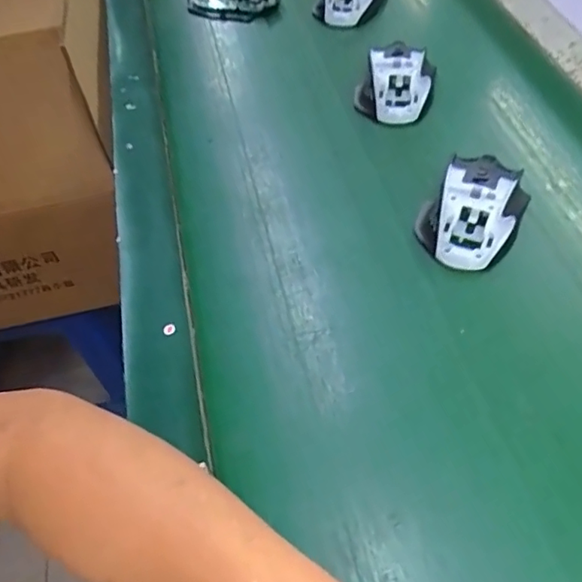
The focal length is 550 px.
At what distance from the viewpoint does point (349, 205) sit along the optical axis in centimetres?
46.5

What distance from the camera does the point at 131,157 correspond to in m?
0.523

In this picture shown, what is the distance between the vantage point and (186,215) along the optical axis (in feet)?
1.582

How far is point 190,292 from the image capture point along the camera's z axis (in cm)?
43.2

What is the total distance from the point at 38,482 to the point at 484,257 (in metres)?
0.326

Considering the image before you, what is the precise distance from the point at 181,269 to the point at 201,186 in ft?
0.307

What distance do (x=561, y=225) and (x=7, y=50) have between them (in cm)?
51.8

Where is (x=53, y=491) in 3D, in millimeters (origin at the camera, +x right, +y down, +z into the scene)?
(-119, 100, 277)

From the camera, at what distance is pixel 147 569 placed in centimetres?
27.2

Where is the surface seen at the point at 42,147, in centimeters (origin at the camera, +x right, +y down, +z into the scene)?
(-27.4, -15.9, 60.9)

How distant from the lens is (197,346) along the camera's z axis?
0.405 meters

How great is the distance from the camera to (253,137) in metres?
0.524

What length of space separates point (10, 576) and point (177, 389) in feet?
2.708

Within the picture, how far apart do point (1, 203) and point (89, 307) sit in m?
0.190

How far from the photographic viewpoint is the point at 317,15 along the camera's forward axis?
643 mm

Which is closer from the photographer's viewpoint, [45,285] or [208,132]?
[208,132]

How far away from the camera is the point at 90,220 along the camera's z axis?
0.668 meters

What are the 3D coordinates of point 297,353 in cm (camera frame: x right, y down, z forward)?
(0.5, 4.3, 38.7)

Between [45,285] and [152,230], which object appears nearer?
[152,230]

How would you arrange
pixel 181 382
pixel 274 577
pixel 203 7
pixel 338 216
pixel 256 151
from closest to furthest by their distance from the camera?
pixel 274 577 < pixel 181 382 < pixel 338 216 < pixel 256 151 < pixel 203 7

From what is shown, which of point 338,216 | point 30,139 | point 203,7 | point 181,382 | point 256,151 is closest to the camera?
point 181,382

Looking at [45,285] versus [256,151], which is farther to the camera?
[45,285]

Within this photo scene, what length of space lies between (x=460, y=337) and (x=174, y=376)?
0.203 m
